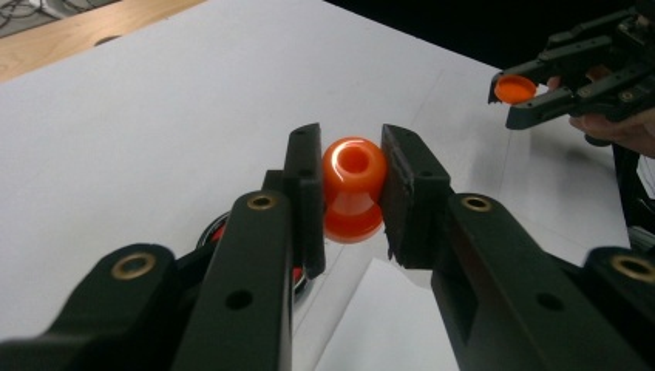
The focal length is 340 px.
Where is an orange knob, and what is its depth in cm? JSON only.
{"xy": [352, 158], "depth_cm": 10.0}
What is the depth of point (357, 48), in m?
0.404
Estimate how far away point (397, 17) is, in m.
0.525
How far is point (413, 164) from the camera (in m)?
0.083
